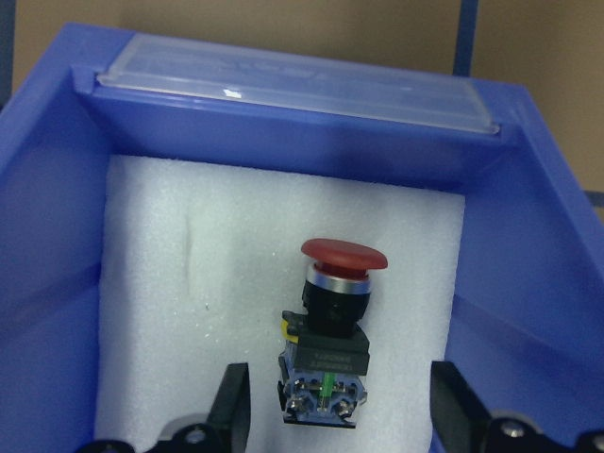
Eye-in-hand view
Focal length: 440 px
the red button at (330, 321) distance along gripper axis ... 33 mm
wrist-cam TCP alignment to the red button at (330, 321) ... left by 1 mm, up by 13 mm
